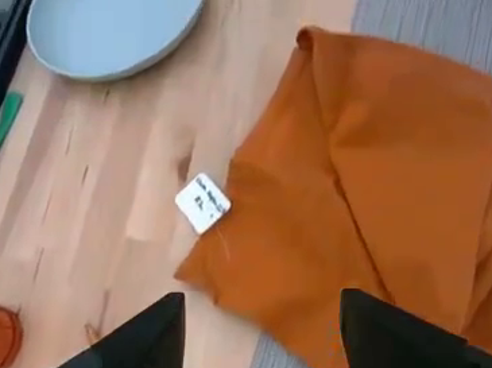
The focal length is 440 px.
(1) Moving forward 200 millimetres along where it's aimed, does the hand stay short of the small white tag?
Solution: yes
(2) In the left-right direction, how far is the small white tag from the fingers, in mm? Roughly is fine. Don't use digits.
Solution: twenty-nine millimetres to the left
